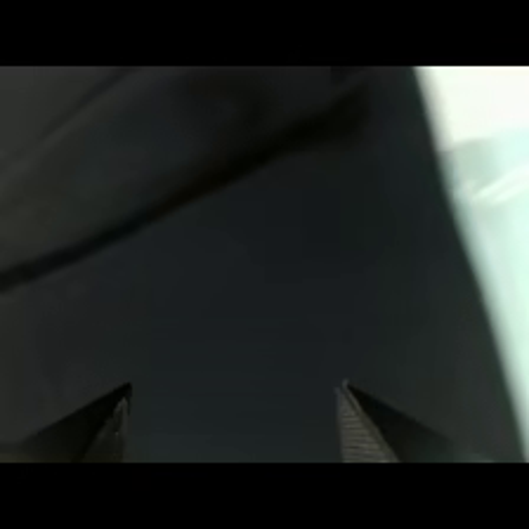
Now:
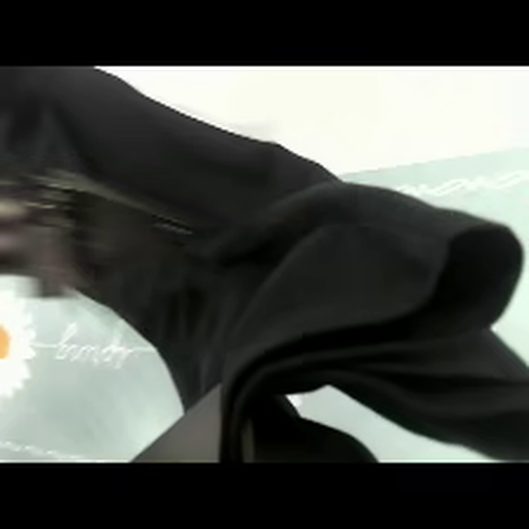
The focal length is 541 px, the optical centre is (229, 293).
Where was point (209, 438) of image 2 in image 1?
on the gripper
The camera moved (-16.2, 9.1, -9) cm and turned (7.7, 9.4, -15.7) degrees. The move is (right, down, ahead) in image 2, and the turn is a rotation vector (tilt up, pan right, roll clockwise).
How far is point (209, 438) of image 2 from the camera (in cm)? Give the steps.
Match in image 1: it moves with the camera, so can't triangulate
Depth ~ 14.5 cm
